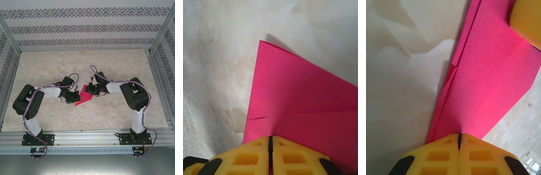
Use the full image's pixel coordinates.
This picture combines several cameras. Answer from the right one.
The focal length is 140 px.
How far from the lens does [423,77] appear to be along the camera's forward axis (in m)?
0.07

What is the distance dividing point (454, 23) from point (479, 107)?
5.5cm

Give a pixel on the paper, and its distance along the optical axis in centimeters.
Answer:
(489, 80), 9.2 centimeters

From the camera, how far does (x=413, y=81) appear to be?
63mm

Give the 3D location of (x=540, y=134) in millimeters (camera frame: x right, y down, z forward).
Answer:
(126, 68, 200)

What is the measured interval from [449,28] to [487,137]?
0.09 m

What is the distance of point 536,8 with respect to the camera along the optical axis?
6.5 cm

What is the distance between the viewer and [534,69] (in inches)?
4.77

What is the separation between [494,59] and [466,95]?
0.091ft

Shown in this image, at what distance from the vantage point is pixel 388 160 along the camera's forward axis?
7.0 cm

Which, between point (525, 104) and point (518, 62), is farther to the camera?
point (525, 104)

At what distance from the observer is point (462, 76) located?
78 millimetres

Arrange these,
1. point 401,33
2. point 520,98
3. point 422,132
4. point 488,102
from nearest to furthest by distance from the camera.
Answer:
point 401,33 < point 422,132 < point 488,102 < point 520,98

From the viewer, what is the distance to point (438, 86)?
72mm

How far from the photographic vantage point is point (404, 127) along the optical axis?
6.9cm

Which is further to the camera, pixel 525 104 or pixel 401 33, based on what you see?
pixel 525 104

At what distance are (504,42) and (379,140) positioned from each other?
8.4 cm

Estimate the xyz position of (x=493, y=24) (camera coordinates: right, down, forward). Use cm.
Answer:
(2.1, -3.4, 7.6)
